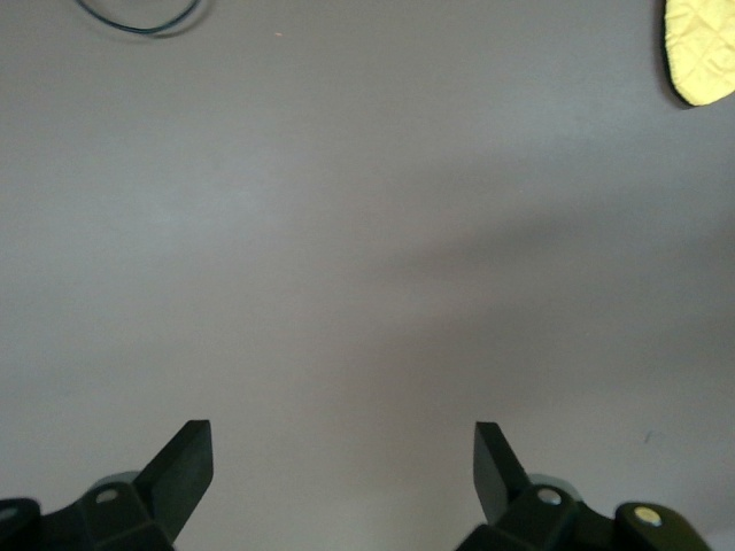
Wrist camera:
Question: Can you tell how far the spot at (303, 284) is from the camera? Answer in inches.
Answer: 20.8 inches

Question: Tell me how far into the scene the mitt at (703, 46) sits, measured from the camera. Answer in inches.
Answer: 19.1 inches

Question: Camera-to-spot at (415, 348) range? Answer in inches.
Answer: 21.7 inches

